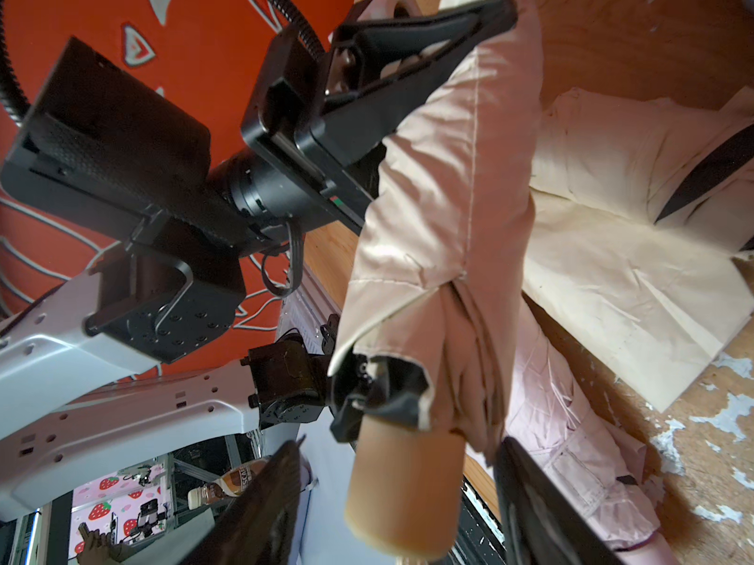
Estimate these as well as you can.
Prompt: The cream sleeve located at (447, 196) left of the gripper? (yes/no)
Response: no

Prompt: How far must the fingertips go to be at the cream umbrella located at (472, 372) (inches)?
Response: roughly 1.4 in

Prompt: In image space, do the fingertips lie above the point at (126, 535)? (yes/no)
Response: yes

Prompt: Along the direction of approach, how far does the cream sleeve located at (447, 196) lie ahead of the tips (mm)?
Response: roughly 32 mm

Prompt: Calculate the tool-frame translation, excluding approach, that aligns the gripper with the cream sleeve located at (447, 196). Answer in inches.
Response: 0.5 in to the right, 2.6 in up

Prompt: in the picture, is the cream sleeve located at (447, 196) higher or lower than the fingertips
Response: higher

